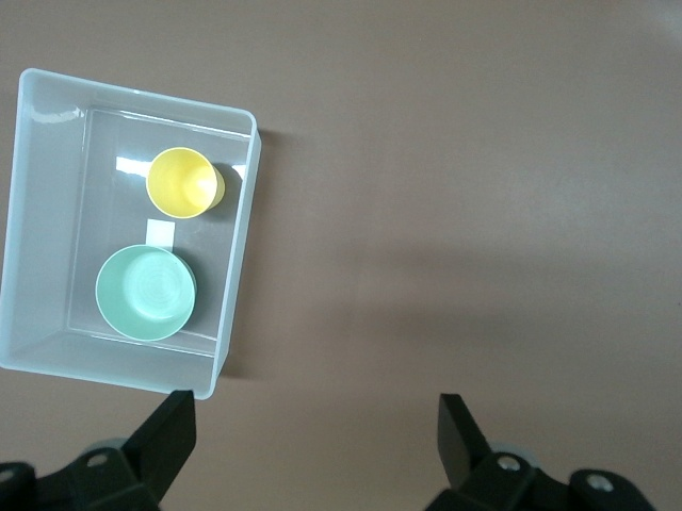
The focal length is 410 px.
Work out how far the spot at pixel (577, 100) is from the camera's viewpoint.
Depth: 0.539 metres.
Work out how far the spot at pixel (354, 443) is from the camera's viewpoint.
Depth: 0.581 metres.
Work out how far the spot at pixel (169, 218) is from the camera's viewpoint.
Depth: 0.538 metres.
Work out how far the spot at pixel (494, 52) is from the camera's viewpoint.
Depth: 0.528 metres.
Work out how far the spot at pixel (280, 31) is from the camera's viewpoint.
Depth: 0.514 metres.
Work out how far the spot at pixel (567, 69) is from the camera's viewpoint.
Depth: 0.534 metres.
